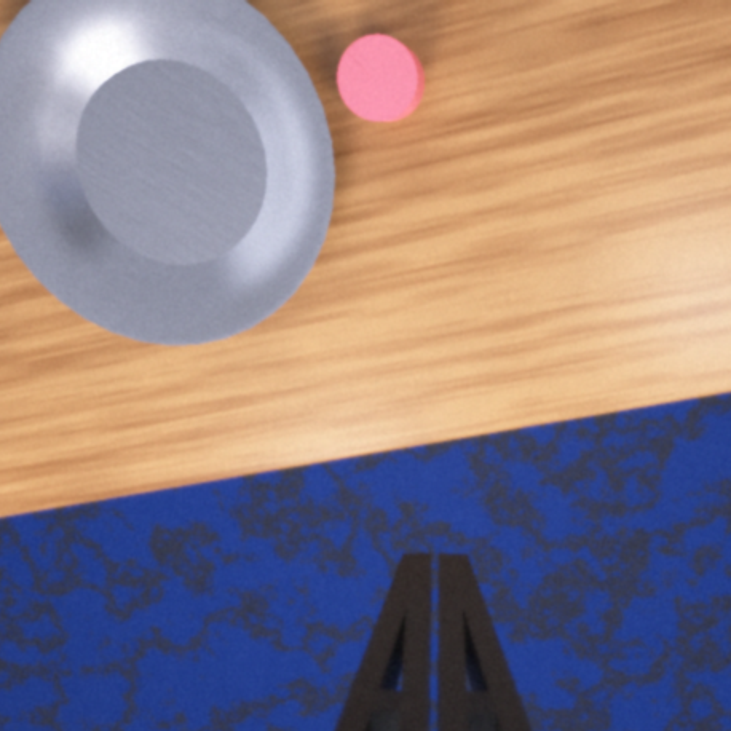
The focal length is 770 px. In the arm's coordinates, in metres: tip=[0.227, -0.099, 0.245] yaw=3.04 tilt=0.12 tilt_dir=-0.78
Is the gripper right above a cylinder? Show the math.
Cylinder: pixel (380, 79)
Where the gripper would land: (493, 247)
Error right in the picture: about -0.049 m
Error up in the picture: about 0.072 m
Picture right, in the arm's axes = (cos(yaw), sin(yaw)) = (cos(3.04), sin(3.04)) = (-0.995, 0.101)
Picture up, in the arm's axes = (-sin(yaw), cos(yaw)) = (-0.101, -0.995)
Move = error right * picture right + error up * picture up = -0.049 * (-0.995, 0.101) + 0.072 * (-0.101, -0.995) = (0.041, -0.077) m
New position = tip + move = (0.227, -0.099) + (0.041, -0.077) = (0.268, -0.176) m
Distance to move = sqrt(0.041^2 + (-0.077)^2) = 0.087 m
Lined up (within 0.02 m)? 0.087 >= 0.02, so no
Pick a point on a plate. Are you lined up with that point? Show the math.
Plate: pixel (157, 163)
Where the gripper would land: (493, 247)
Error right in the picture: about -0.158 m
Error up in the picture: about 0.036 m
Picture right, in the arm's axes = (cos(yaw), sin(yaw)) = (cos(3.04), sin(3.04)) = (-0.995, 0.101)
Picture up, in the arm's axes = (-sin(yaw), cos(yaw)) = (-0.101, -0.995)
Move = error right * picture right + error up * picture up = -0.158 * (-0.995, 0.101) + 0.036 * (-0.101, -0.995) = (0.154, -0.052) m
New position = tip + move = (0.227, -0.099) + (0.154, -0.052) = (0.381, -0.151) m
Distance to move = sqrt(0.154^2 + (-0.052)^2) = 0.163 m
Lined up (within 0.02 m)? 0.163 >= 0.02, so no
